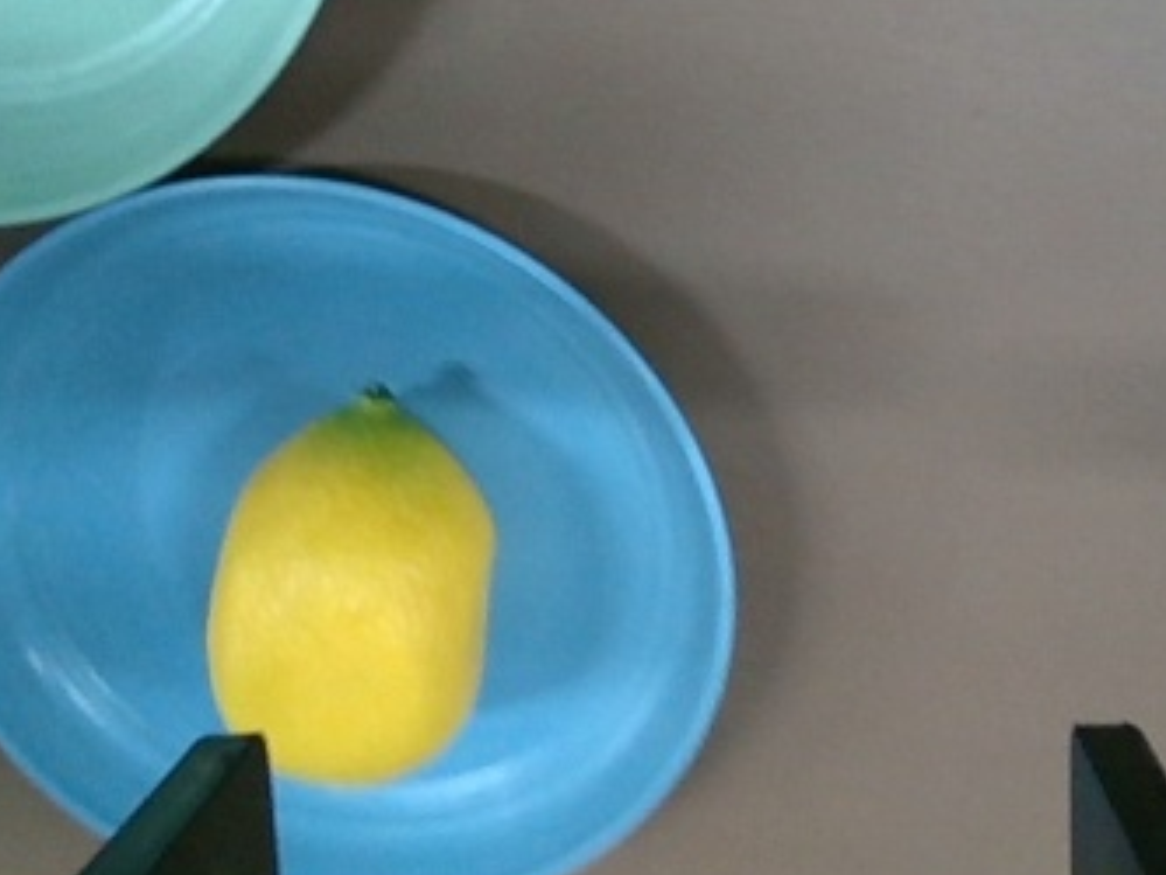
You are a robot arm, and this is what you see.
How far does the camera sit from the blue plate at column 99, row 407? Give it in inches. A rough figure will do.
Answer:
It's about 13 inches away.
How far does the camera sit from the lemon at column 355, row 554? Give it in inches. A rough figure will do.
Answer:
It's about 11 inches away.
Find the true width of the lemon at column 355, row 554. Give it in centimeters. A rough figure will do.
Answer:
About 6 centimeters across.
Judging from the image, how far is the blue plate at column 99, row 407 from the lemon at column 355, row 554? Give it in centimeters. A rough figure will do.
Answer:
Close to 9 centimeters.
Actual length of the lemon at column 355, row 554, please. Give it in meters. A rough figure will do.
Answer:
Estimated 0.09 meters.
